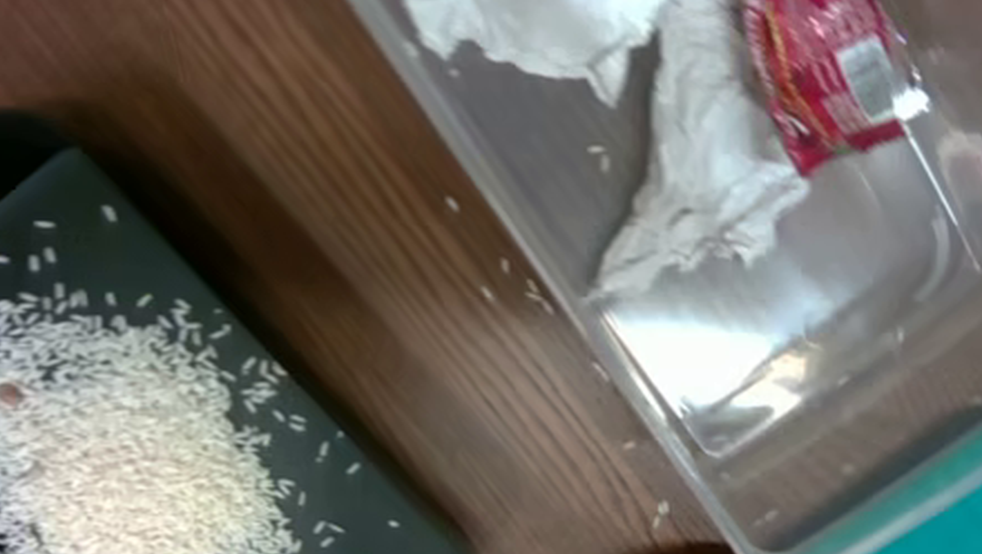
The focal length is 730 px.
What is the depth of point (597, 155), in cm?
30.8
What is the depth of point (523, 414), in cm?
33.2
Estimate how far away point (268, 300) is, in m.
0.309
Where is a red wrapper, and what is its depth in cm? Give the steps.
Location: (822, 36)
Endpoints: (754, 63), (887, 17)
Size in pixels = sqrt((887 - 754)^2 + (63 - 17)^2) = 141 px
Real size ≈ 5.7 cm
Distance from the camera = focal length * real size / size in pixels = 730 * 5.7 / 141 = 29.5 cm
